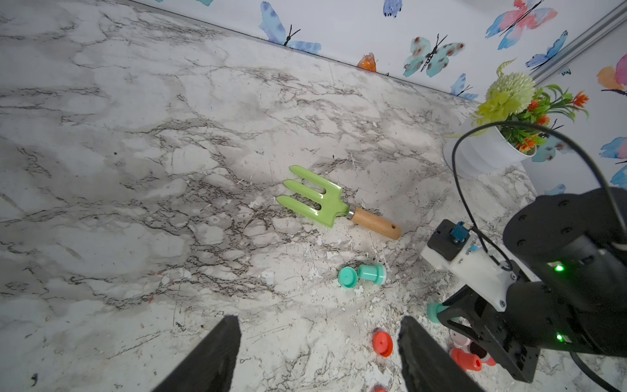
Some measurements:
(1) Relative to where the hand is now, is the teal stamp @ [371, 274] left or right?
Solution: right
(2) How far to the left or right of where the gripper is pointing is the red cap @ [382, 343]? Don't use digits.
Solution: nine centimetres right
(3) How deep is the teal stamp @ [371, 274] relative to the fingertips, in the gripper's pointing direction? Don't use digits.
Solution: sixteen centimetres
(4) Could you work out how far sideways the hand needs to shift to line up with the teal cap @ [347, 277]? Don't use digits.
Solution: four centimetres right
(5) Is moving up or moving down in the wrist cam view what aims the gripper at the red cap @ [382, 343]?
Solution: down
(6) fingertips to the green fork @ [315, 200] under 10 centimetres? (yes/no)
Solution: no
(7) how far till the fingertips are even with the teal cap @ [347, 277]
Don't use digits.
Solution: sixteen centimetres
